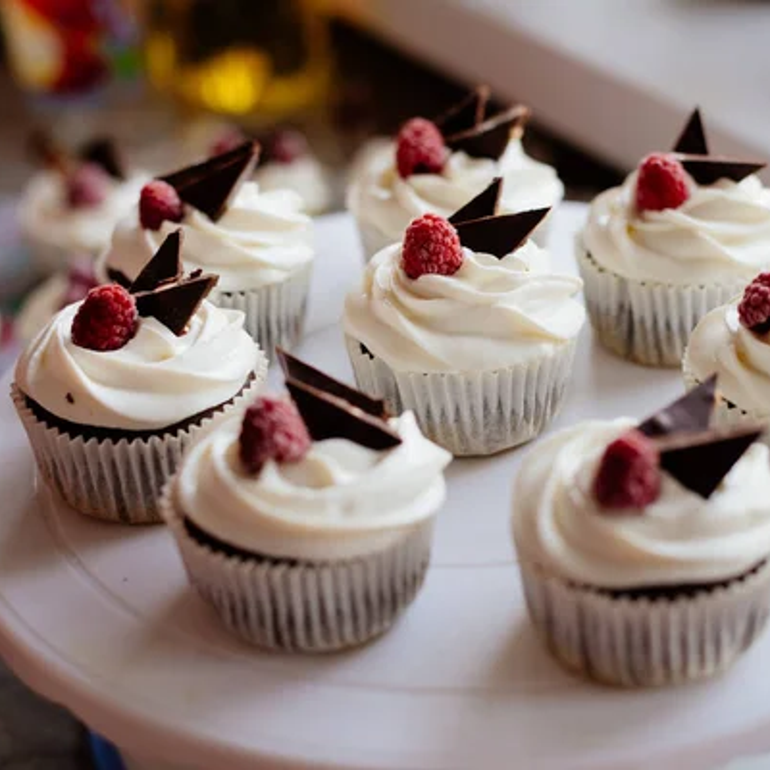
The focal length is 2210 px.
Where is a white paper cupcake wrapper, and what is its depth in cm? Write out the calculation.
Pixel: (305, 590)
Endpoints: (191, 582), (414, 597)
Apparent size = √((414 − 191)² + (597 − 582)²) = 224 px
Real size ≈ 5.7 cm
Distance = focal length × real size ÷ apparent size = 2210 × 5.7 ÷ 224 = 56.2 cm
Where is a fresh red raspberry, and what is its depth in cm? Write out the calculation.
Pixel: (628, 472)
Endpoints: (615, 509), (643, 436)
Apparent size = √((643 − 615)² + (509 − 436)²) = 78 px
Real size ≈ 1.9 cm
Distance = focal length × real size ÷ apparent size = 2210 × 1.9 ÷ 78 = 53.8 cm
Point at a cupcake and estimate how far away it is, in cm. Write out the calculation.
Pixel: (651, 545)
Endpoints: (551, 649), (759, 430)
Apparent size = √((759 − 551)² + (649 − 430)²) = 302 px
Real size ≈ 7.4 cm
Distance = focal length × real size ÷ apparent size = 2210 × 7.4 ÷ 302 = 54.2 cm
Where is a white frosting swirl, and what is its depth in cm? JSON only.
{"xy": [649, 532], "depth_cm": 53.6}
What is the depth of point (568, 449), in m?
0.569
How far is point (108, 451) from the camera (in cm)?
60.9
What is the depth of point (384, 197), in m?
0.712
